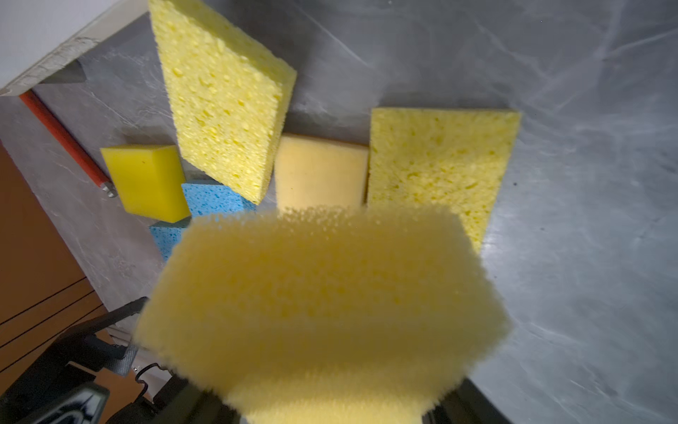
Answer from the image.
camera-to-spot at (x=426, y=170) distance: 5.8 inches.
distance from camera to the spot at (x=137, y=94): 9.3 inches.
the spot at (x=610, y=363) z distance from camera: 6.4 inches.
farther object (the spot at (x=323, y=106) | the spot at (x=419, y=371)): The spot at (x=323, y=106).
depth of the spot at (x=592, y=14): 4.3 inches.
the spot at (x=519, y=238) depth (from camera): 6.1 inches.
